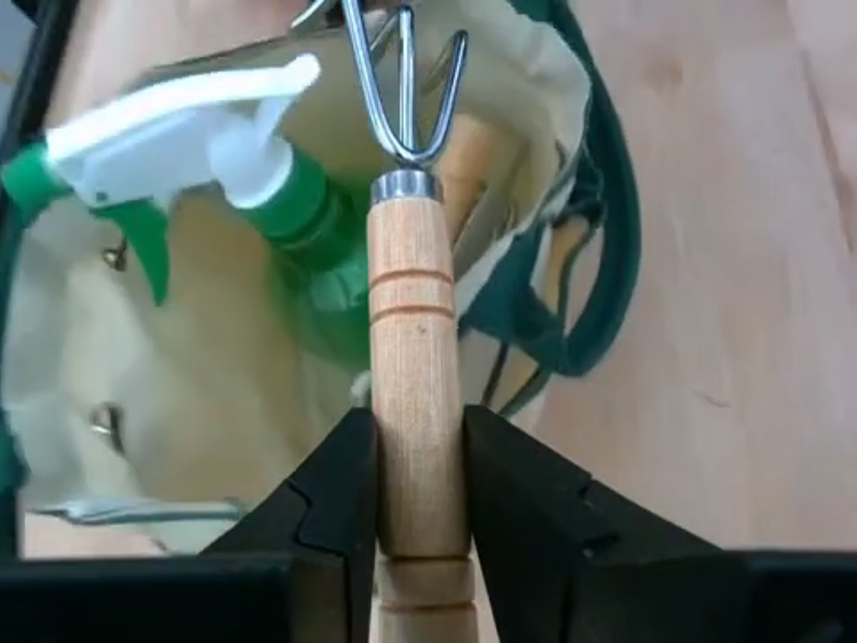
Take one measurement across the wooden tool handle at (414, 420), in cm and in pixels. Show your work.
Physical size ≈ 1.4 cm
Endpoints: (379, 421), (459, 419)
Apparent size = √((459 - 379)² + (421 - 419)²) = 80 px
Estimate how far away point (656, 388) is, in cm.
23.6
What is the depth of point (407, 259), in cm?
10.7
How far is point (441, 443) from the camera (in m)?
0.10
